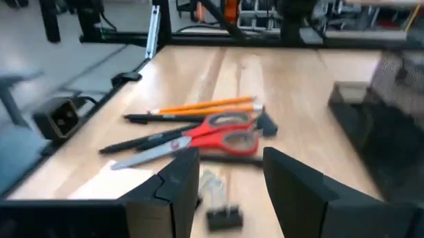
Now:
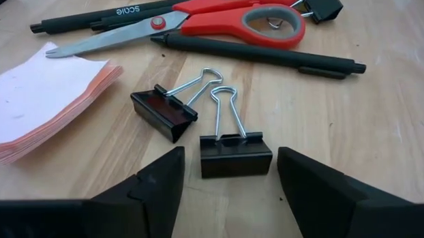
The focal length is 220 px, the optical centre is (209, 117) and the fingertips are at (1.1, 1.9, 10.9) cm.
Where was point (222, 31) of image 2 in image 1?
[212, 146]
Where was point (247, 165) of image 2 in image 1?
[232, 225]
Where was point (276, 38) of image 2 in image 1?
[242, 149]
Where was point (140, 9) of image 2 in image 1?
[162, 135]
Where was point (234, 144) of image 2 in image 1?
[224, 215]
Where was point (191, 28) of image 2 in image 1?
[194, 146]
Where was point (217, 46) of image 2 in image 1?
[210, 156]
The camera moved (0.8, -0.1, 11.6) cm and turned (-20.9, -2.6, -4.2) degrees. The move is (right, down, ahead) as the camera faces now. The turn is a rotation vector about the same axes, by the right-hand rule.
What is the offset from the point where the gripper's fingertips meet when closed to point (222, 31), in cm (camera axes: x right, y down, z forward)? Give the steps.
In image 1: (212, 146)
Lens distortion: small
Corrected for the turn = (212, 146) rotated by (20.9, 2.6, 4.2) degrees = (223, 65)
Shift in y = 65 - 31 = 34 px
Pixels from centre = 65 - 117 = -52 px
Depth = (focal length * move down - pixels from centre * move ahead) / shift = (220 * (-0.1) - (-52) * 11.6) / 34 = (-22 - (-603.2)) / 34 = 581.2 / 34 = 17.1 cm
Right of the camera = (x - centre x) * depth / focal length = (222 - 209) * 17.1 / 220 = 1.0 cm
Down from the camera = (y - centre y) * depth / focal length = (31 - 117) * 17.1 / 220 = -6.7 cm
From the fingertips = (right, down, depth) - fingertips = (1.0, -6.7, 17.1) - (1.1, 1.9, 10.9) = (-0.1, -8.6, 6.2) cm
Between the fingers? no
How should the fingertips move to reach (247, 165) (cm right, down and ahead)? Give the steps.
In image 1: (232, 225)
Lens distortion: small, but the shift is too small to rely on once the turn is undone
Depth ~ 10.2 cm
Right of the camera = (x - centre x) * depth / focal length = (247 - 209) * 10.2 / 220 = 1.8 cm
Down from the camera = (y - centre y) * depth / focal length = (165 - 117) * 10.2 / 220 = 2.2 cm
From the fingertips = (right, down, depth) - fingertips = (1.8, 2.2, 10.2) - (1.1, 1.9, 10.9) = (0.7, 0.3, -0.7) cm
Between the fingers? yes
